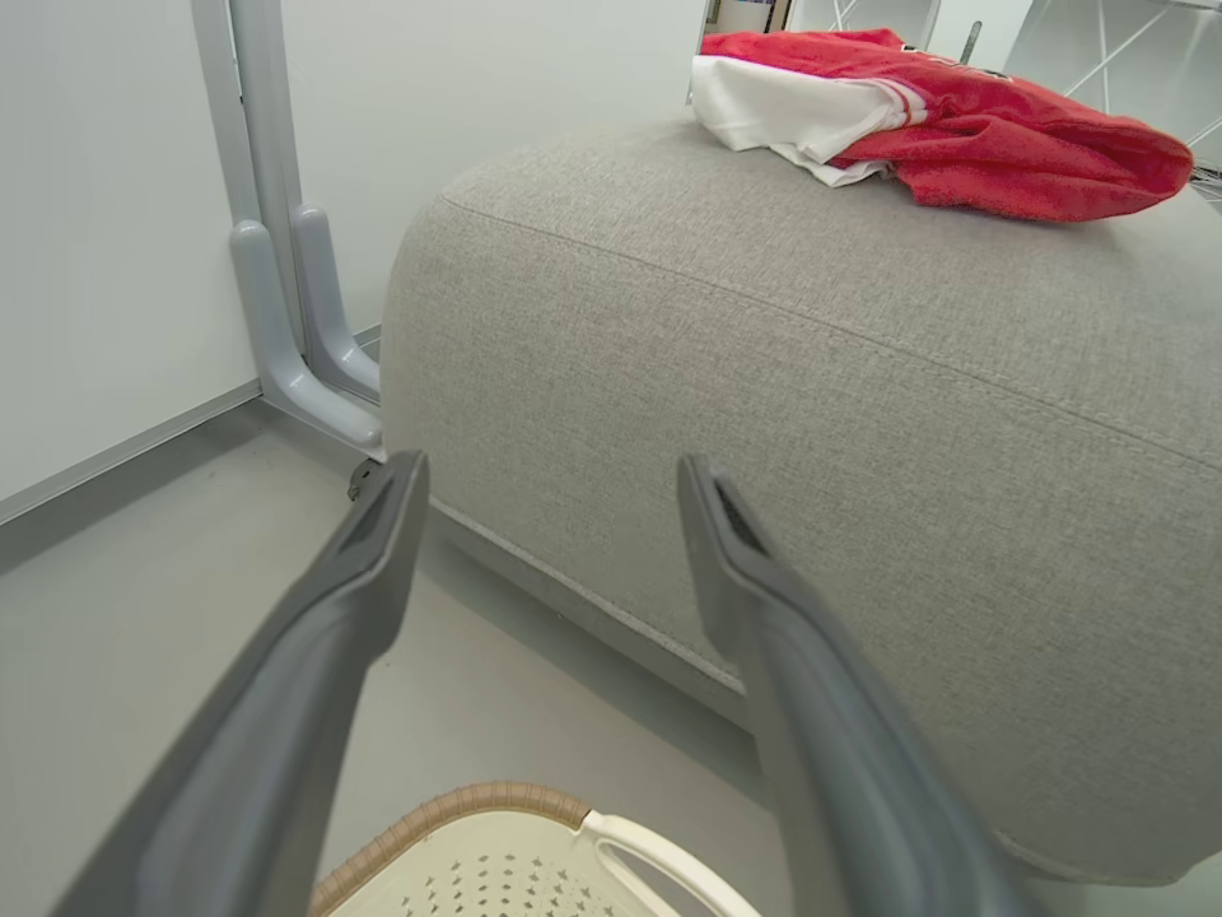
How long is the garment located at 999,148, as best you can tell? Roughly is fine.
263mm.
